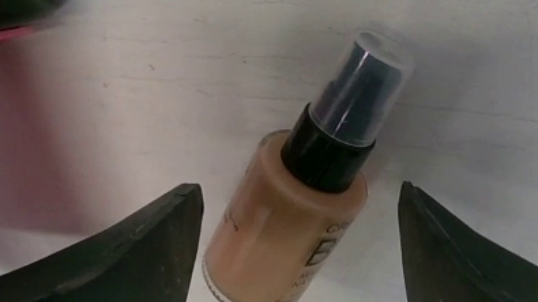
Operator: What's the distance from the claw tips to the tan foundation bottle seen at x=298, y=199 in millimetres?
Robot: 2 mm
